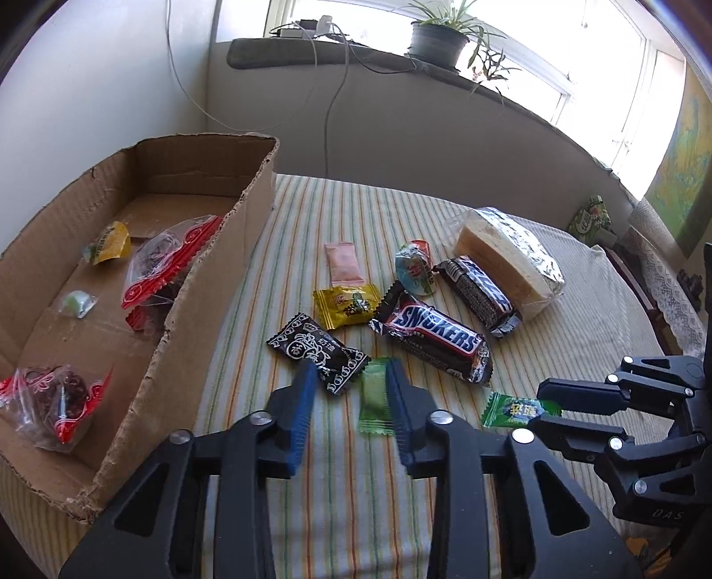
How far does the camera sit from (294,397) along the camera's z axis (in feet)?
0.303

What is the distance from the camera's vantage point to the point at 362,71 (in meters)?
0.430

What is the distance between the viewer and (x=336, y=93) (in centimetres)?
46.6

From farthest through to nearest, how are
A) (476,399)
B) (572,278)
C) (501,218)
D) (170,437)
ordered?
(572,278) > (501,218) > (476,399) > (170,437)

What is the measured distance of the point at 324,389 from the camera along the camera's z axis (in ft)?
0.428

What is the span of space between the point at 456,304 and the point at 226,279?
6.18 inches

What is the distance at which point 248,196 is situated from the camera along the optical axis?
129 mm

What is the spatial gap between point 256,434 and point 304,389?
1.16 inches

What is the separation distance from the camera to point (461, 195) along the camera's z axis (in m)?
0.663

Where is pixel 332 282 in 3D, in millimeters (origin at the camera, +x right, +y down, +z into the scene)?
(-12, -9, 181)

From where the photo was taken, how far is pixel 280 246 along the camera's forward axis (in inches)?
7.76

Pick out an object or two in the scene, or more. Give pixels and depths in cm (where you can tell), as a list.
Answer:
- pink sachet (343, 264): 18.9 cm
- yellow packet (346, 307): 15.9 cm
- black patterned candy (317, 352)
- wrapped cake block (507, 254): 19.4 cm
- round jelly cup (414, 272): 18.6 cm
- cardboard box (213, 285): 10.9 cm

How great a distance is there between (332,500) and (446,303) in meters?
0.150

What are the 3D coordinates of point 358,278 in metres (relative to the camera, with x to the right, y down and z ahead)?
(0.005, -0.012, 0.185)

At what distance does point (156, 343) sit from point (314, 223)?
0.153 m

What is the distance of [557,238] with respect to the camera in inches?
13.04

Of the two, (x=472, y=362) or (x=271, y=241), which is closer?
(x=472, y=362)

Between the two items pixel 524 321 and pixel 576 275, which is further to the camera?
pixel 576 275
